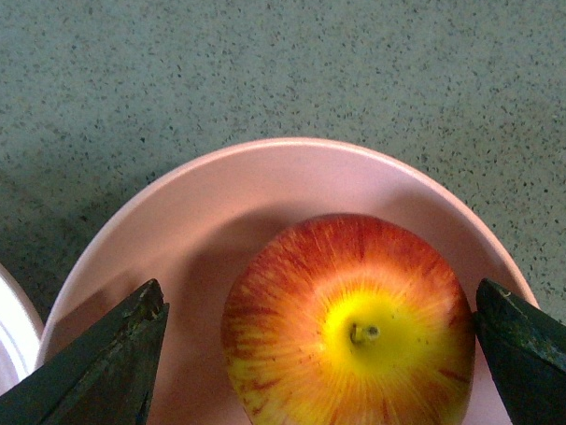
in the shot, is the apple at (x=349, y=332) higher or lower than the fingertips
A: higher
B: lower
B: lower

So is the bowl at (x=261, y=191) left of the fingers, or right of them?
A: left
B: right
A: left

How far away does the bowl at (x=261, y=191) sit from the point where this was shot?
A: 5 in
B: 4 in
A: 5 in

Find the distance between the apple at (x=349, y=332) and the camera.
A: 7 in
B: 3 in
B: 3 in

